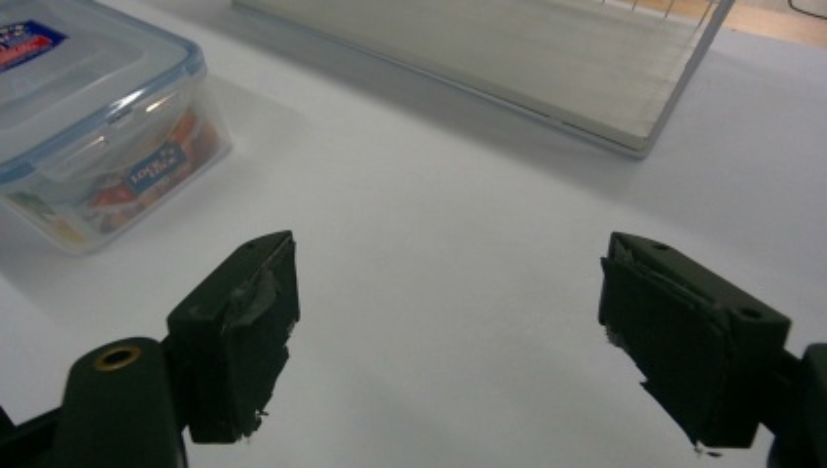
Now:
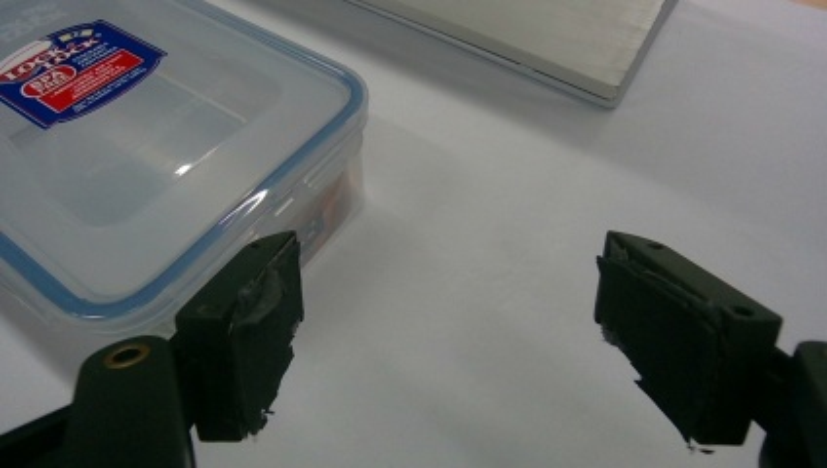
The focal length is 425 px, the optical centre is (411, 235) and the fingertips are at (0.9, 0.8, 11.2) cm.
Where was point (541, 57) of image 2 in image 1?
[569, 110]
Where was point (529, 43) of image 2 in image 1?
[558, 97]
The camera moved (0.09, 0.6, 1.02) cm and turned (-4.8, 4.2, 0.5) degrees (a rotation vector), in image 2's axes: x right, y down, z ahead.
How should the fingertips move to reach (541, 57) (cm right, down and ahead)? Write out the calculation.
In image 1: (569, 110)
Lens distortion: small
Corrected for the turn = (569, 110) rotated by (4.8, -4.2, -0.5) degrees = (537, 73)
Shift in y = 73 - 57 = 16 px
Pixels from centre = 73 - 235 = -162 px
Depth = (focal length * move down - pixels from centre * move ahead) / shift = (425 * 0.6 - (-162) * 1.02) / 16 = (255 - (-165.24)) / 16 = 420.24 / 16 = 26.3 cm
Right of the camera = (x - centre x) * depth / focal length = (541 - 411) * 26.3 / 425 = 8.0 cm
Down from the camera = (y - centre y) * depth / focal length = (57 - 235) * 26.3 / 425 = -11.0 cm
Offset = (right, down, depth) - fingertips = (8.0, -11.0, 26.3) - (0.9, 0.8, 11.2) = (7.1, -11.8, 15.1) cm
Is that point where the fingertips would close? no
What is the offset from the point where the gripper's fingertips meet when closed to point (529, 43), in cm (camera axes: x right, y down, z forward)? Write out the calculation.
In image 1: (558, 97)
Lens distortion: small
Corrected for the turn = (558, 97) rotated by (4.8, -4.2, -0.5) degrees = (527, 59)
Shift in y = 59 - 43 = 16 px
Pixels from centre = 59 - 235 = -176 px
Depth = (focal length * move down - pixels from centre * move ahead) / shift = (425 * 0.6 - (-176) * 1.02) / 16 = (255 - (-179.52)) / 16 = 434.52 / 16 = 27.2 cm
Right of the camera = (x - centre x) * depth / focal length = (529 - 411) * 27.2 / 425 = 7.6 cm
Down from the camera = (y - centre y) * depth / focal length = (43 - 235) * 27.2 / 425 = -12.3 cm
Offset = (right, down, depth) - fingertips = (7.6, -12.3, 27.2) - (0.9, 0.8, 11.2) = (6.7, -13.1, 16.0) cm
Is that point where the fingertips would close? no
